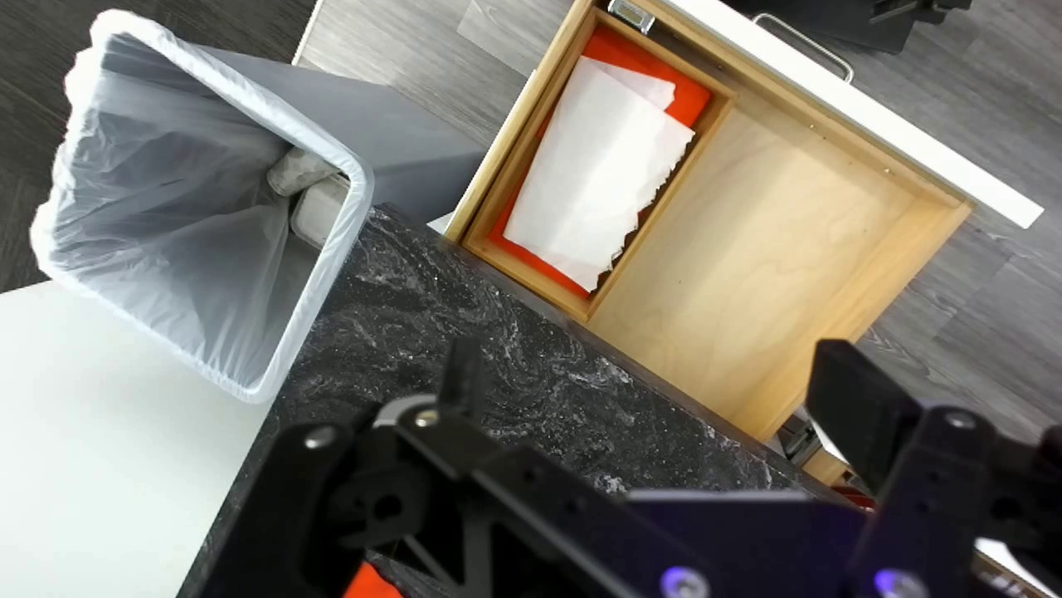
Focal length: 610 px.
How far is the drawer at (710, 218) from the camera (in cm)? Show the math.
Actual span ≈ 38.2 cm
Edges: (520, 97), (872, 321)
Span in pixels = √((872 − 520)² + (321 − 97)²) = 417 px
Distance from the camera = focal length × actual span / span in pixels = 610 × 38.2 / 417 = 55.9 cm
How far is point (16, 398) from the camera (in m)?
0.907
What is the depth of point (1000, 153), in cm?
119.6
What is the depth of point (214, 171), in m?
0.988
